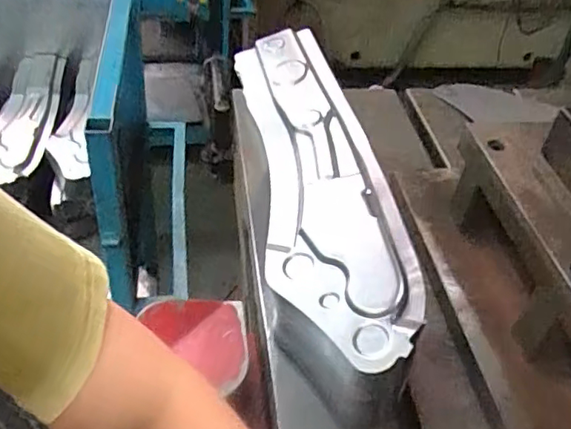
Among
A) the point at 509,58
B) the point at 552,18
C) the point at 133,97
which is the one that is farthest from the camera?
the point at 509,58

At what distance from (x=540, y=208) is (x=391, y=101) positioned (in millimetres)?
415

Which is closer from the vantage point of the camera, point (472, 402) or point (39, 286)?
point (39, 286)

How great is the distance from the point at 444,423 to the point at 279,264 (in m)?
0.248

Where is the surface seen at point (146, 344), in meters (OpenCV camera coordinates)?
(-0.080, 0.075, 0.334)

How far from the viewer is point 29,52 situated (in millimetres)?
1425

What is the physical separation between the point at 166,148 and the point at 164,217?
0.225 meters

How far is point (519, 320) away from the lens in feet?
1.973

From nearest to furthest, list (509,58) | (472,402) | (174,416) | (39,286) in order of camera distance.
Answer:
(39,286), (174,416), (472,402), (509,58)

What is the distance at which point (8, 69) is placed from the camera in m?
1.427

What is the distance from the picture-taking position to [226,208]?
79.49 inches

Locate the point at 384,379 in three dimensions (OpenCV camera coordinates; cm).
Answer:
(9.7, 16.1, 56.2)

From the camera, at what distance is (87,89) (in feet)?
4.563

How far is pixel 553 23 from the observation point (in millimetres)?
2250

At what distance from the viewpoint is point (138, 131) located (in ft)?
5.552

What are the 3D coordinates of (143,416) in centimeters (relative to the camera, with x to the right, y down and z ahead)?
(-7.9, 11.2, 32.2)

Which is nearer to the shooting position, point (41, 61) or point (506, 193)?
point (506, 193)

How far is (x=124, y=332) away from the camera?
0.330 metres

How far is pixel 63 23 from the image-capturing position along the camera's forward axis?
1.386 meters

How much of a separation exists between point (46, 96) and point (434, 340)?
3.658 feet

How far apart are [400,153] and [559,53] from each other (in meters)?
1.962

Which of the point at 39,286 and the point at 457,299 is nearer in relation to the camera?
the point at 39,286

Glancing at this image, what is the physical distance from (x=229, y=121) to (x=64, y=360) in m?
0.781
